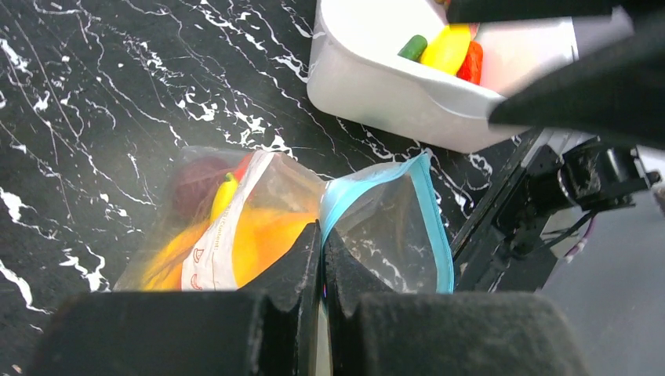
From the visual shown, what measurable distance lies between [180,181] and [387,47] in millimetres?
343

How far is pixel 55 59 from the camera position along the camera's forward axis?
0.335 meters

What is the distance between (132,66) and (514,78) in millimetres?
476

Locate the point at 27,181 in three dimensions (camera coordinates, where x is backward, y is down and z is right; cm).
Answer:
(-29.7, -0.9, -26.5)

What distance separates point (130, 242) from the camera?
31.1 centimetres

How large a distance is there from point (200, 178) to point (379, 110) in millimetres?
208

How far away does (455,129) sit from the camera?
0.402m

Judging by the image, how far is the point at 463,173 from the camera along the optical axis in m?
0.479

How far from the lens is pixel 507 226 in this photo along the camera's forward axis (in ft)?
1.547

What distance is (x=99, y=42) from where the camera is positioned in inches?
13.95

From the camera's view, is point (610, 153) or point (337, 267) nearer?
point (337, 267)

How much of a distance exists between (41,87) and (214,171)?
18.0 cm

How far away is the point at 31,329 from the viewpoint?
269mm

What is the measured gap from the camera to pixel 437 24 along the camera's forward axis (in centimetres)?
54.8

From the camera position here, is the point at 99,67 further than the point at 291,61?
No

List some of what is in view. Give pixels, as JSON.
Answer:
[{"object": "teal zipper", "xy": [441, 234]}]

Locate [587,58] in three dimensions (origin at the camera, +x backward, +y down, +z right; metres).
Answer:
(-0.093, -0.037, 0.073)

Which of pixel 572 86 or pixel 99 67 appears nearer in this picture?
pixel 572 86
